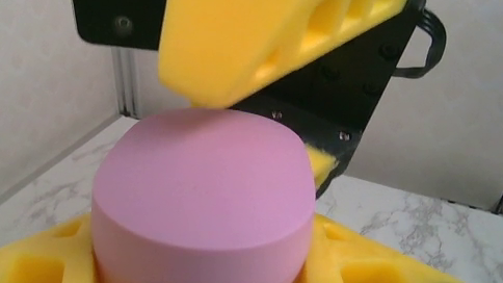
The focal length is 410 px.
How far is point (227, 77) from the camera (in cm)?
7.1
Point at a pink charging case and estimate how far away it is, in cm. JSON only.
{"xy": [200, 229], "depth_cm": 5.7}
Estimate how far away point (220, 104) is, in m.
0.07
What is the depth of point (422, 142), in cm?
66.7
